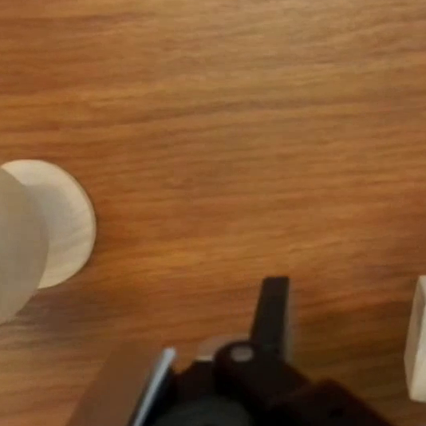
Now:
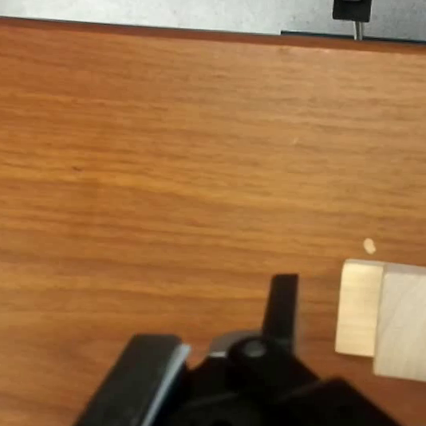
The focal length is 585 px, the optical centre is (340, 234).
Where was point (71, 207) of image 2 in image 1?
out of view
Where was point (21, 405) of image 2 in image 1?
out of view
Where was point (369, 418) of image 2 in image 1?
on the gripper
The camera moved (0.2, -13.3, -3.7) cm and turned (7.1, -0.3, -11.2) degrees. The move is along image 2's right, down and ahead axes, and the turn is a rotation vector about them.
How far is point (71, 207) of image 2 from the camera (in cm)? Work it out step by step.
In image 1: out of view, so can't triangulate
Estimated depth ≈ 23.5 cm
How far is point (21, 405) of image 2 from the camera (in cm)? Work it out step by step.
In image 1: out of view, so can't triangulate
Estimated depth ≈ 23.8 cm
